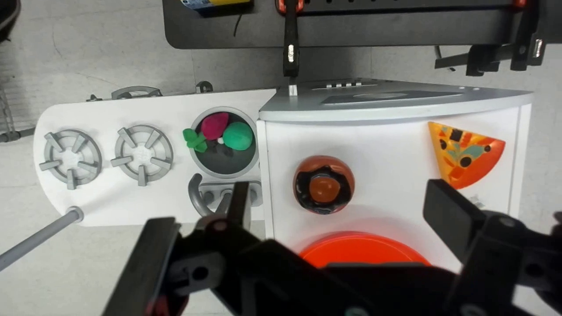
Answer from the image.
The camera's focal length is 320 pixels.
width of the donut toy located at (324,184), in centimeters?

5.8cm.

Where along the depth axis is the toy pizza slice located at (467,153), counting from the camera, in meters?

0.299m.

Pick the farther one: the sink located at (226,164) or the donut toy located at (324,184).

The sink.

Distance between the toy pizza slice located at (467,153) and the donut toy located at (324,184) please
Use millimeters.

135mm.

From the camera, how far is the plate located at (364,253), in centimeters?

34.0cm.

